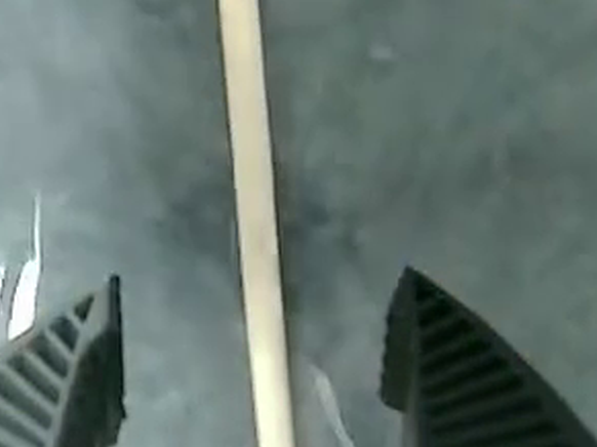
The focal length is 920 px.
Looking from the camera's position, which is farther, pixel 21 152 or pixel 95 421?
pixel 21 152

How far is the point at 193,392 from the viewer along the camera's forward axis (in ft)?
0.50

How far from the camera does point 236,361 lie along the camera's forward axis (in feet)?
0.50

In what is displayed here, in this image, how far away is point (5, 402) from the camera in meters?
0.10

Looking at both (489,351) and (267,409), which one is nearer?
(489,351)

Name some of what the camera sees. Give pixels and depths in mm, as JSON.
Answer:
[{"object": "chopstick", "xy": [243, 74], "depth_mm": 141}]

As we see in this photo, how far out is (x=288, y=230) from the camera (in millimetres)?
148

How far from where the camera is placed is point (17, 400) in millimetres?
100

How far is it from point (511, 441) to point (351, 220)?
0.184 feet

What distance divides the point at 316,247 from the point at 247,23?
37 mm

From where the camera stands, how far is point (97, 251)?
145 mm

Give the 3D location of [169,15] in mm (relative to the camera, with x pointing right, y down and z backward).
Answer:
(-20, -32, -138)

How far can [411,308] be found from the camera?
0.398 feet

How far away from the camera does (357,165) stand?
147 mm

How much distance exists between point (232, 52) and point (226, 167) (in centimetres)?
1.8

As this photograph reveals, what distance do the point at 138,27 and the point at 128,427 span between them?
2.55 inches

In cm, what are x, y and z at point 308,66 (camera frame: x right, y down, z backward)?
(0.2, -2.4, -14.2)
